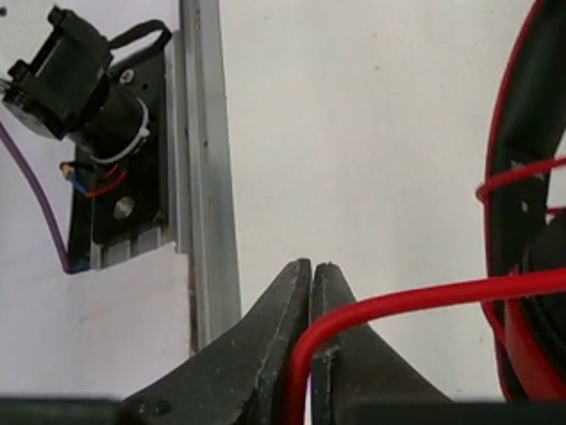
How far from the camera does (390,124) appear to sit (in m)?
0.49

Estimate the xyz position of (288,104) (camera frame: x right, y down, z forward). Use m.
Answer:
(0.005, -0.086, 0.555)

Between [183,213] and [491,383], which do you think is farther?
[183,213]

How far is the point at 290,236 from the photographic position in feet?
1.62

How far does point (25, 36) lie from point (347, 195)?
0.25 meters

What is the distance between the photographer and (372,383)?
83 millimetres

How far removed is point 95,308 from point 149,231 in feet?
0.23

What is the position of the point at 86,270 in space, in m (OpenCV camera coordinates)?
(-0.158, 0.047, 0.584)

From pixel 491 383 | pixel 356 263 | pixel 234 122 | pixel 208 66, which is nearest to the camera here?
pixel 491 383

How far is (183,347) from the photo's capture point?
1.623ft

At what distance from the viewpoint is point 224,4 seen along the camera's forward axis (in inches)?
25.85

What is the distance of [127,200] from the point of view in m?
0.59

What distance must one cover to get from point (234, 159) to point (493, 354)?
261 mm

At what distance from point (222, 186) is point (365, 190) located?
129 mm

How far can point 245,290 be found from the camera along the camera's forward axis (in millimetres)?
491

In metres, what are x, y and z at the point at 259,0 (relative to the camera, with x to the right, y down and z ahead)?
(-0.020, -0.192, 0.633)

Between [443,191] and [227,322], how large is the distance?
0.571 ft

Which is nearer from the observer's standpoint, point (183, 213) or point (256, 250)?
point (256, 250)

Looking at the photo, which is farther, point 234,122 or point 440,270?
point 234,122

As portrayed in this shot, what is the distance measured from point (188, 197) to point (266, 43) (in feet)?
0.49

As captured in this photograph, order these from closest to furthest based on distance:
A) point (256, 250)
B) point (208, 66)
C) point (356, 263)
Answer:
point (356, 263) < point (256, 250) < point (208, 66)

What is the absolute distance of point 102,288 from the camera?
56.5 cm

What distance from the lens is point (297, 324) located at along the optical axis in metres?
0.11
